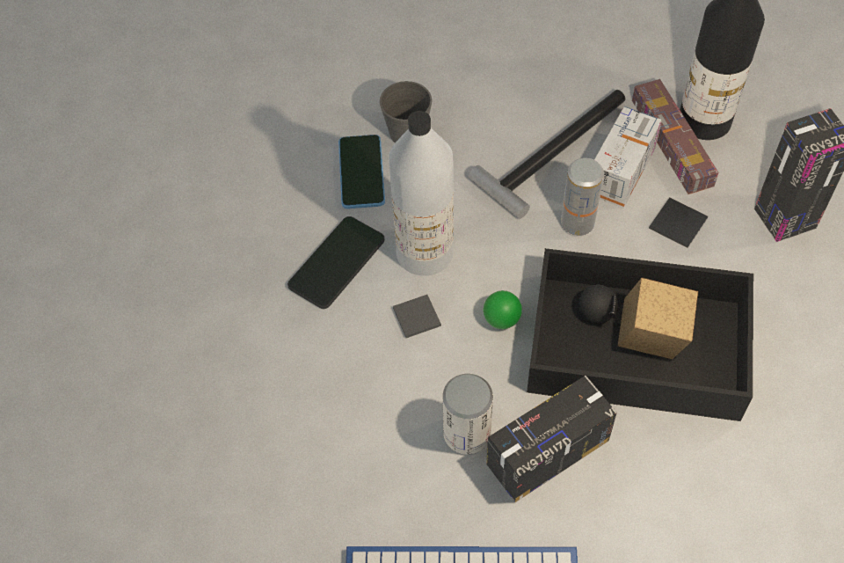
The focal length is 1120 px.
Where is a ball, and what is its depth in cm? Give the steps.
Position in the image: (596, 303)
Endpoints: (591, 322), (600, 285)
Size in the image = sqrt((600 - 591)^2 + (322 - 285)^2) = 38 px
Actual size: about 5.5 cm
Depth = focal length * actual size / size in the image = 1120 * 5.5 / 38 = 162.1 cm
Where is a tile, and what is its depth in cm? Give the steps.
Position in the image: (678, 223)
Endpoints: (659, 212), (697, 232)
Size in the image = sqrt((697 - 659)^2 + (232 - 212)^2) = 43 px
Actual size: about 6.6 cm
Depth = focal length * actual size / size in the image = 1120 * 6.6 / 43 = 171.9 cm
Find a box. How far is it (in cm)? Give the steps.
Position in the image: (549, 438)
Endpoints: (494, 474), (606, 400)
Size in the image = sqrt((606 - 494)^2 + (474 - 400)^2) = 134 px
Actual size: about 18.0 cm
Depth = focal length * actual size / size in the image = 1120 * 18.0 / 134 = 150.4 cm
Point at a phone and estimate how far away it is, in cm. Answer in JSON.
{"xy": [336, 262], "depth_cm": 171.0}
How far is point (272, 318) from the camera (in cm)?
166.9
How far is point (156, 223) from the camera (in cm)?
176.8
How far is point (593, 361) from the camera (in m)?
1.613
